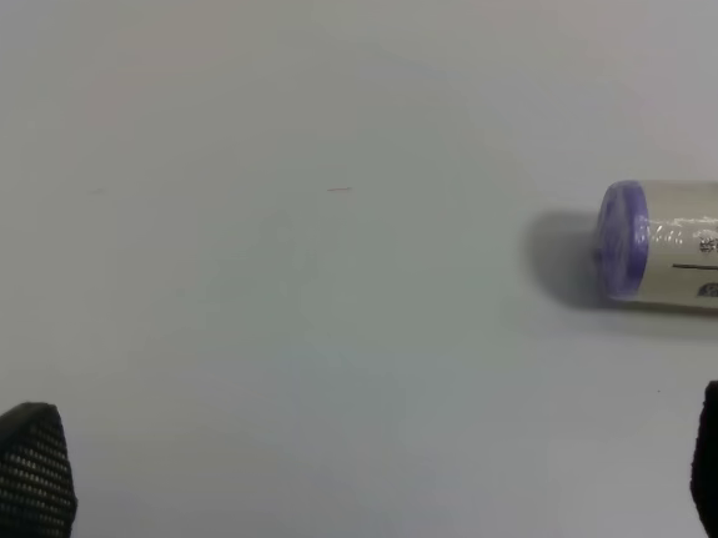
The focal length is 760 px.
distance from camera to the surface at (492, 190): 0.452 metres
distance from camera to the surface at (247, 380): 0.381 metres
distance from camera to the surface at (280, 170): 0.456 metres
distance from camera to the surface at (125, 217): 0.434 metres
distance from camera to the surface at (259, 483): 0.353 metres
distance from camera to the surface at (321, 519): 0.345 metres
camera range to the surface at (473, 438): 0.367 metres
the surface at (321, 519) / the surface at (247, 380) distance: 0.078 metres
